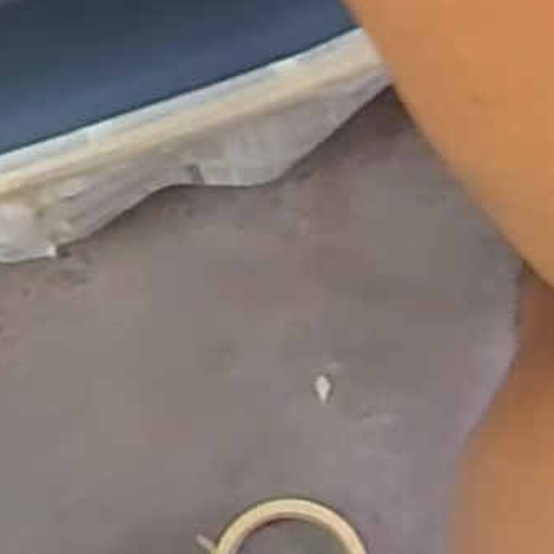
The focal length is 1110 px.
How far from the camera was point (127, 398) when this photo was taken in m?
0.717

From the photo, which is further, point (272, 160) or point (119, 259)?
point (119, 259)

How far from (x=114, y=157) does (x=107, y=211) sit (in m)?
0.125

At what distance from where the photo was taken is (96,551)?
0.709 m

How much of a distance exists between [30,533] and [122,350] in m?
0.132

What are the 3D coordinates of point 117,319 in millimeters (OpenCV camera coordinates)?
(-104, 28, 721)

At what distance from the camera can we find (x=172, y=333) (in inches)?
28.33

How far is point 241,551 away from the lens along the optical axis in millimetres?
682

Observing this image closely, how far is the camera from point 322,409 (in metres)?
0.701

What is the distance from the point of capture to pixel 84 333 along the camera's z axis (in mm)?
721

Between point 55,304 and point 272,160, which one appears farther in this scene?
point 55,304

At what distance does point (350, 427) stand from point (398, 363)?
0.166 ft

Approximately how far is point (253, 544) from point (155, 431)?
96mm

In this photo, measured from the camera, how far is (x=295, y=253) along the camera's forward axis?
2.359 ft

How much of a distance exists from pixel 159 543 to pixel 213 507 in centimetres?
4.2

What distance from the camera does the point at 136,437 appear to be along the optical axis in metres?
0.714

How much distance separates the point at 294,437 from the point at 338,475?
0.037 metres

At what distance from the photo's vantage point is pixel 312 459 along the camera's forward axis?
69.7cm

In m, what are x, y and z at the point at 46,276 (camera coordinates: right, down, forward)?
(-0.151, 0.000, 0.723)

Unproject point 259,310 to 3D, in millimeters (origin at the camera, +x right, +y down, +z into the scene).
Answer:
(-11, 22, 717)
